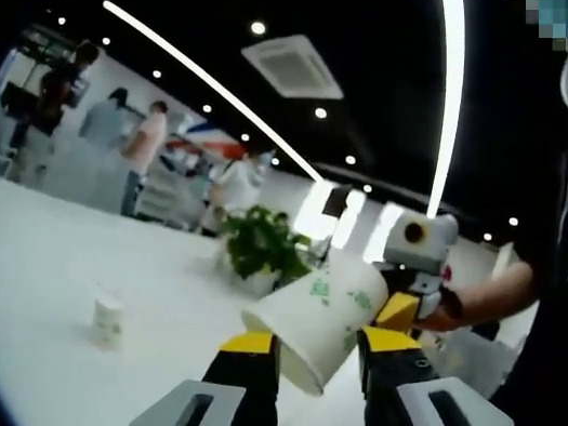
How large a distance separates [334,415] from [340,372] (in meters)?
0.184

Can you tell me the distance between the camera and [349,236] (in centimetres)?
555.7

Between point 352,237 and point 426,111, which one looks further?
point 352,237

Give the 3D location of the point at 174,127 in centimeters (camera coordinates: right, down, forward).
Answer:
(-256.3, -200.3, 464.0)

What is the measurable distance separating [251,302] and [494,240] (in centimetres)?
590.9

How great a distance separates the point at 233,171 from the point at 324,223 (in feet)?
14.093

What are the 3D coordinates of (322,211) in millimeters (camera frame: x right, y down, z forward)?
(436, -20, 2561)

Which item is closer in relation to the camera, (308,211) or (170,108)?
(170,108)

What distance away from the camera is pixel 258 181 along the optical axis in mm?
1816

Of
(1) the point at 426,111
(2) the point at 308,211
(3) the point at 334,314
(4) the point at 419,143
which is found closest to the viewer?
(3) the point at 334,314

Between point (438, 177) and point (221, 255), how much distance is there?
10.858 feet

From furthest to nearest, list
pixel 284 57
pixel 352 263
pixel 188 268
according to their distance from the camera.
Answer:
pixel 284 57 > pixel 188 268 > pixel 352 263

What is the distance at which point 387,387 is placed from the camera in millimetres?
57

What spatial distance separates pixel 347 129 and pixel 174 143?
3.734 meters

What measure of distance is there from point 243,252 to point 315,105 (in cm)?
338.6

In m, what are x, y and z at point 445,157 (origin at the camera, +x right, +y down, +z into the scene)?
(2.000, -0.763, 2.336)

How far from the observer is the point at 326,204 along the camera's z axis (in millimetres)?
2561

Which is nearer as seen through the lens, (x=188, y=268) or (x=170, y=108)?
(x=188, y=268)

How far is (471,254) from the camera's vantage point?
13.158 ft

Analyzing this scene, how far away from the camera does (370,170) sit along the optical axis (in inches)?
188.97

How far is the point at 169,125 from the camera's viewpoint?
4533mm

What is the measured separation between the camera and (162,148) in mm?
4506

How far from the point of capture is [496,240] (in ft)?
12.178
